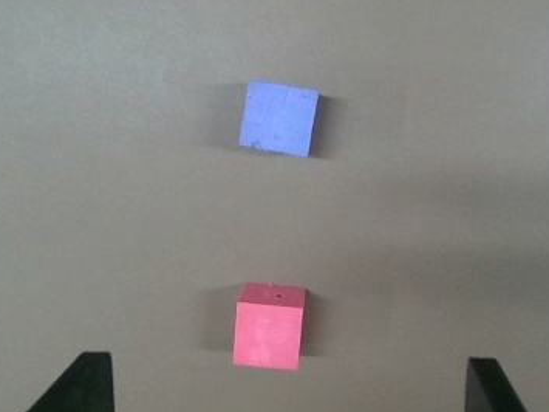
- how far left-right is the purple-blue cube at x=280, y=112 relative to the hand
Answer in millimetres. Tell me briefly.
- Close to 32 mm to the left.
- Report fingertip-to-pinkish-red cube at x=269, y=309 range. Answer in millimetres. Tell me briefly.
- Roughly 382 mm.
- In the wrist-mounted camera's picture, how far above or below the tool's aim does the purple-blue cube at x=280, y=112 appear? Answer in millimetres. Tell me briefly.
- 76 mm up.
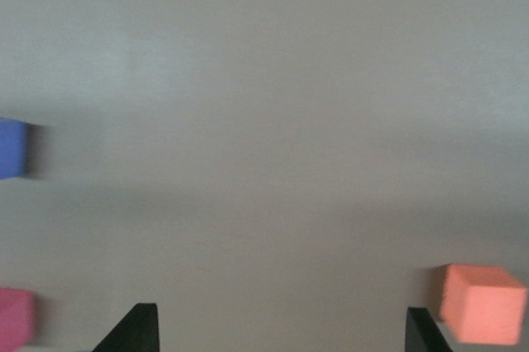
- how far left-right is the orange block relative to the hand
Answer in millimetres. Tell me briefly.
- Close to 188 mm to the right.
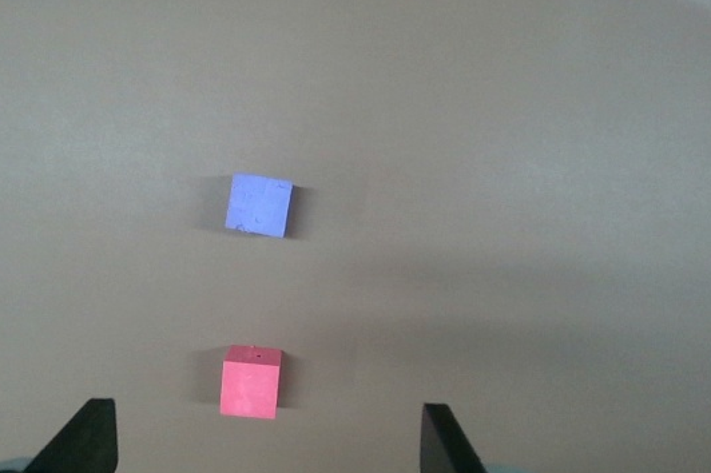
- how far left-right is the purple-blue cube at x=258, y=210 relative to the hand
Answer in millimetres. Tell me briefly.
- Close to 35 mm to the left.
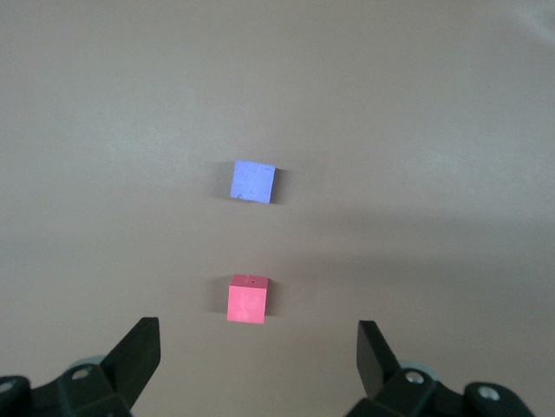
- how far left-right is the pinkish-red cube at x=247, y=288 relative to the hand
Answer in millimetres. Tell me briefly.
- Close to 42 mm to the left.
